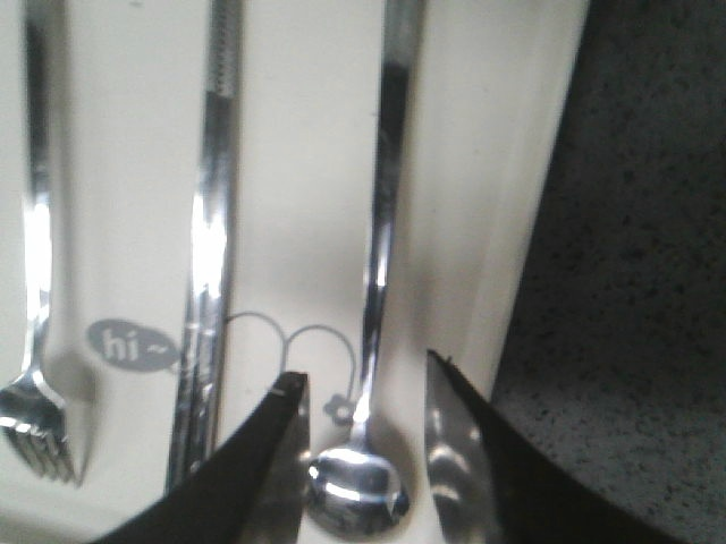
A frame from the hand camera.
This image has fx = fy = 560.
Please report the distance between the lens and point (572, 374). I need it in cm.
About 16.0 centimetres from the camera.
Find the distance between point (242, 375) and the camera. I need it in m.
0.177 metres or so.
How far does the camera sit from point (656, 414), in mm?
It's about 160 millimetres away.
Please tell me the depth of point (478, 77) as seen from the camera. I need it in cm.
About 14.3 centimetres.
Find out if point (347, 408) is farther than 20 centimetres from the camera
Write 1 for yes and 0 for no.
0
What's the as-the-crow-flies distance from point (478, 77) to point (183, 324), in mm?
About 113 millimetres, straight-line.
